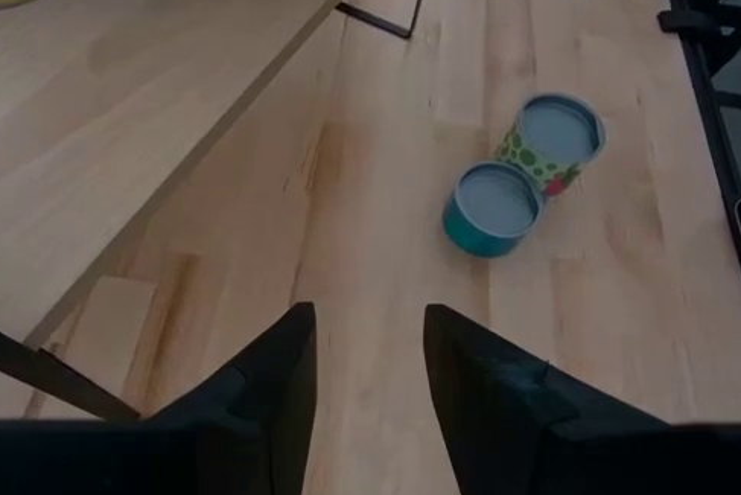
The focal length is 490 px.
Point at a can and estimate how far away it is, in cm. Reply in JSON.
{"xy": [493, 209], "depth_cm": 35.0}
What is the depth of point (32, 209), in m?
0.185
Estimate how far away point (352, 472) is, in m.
0.285
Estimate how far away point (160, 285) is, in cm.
32.9
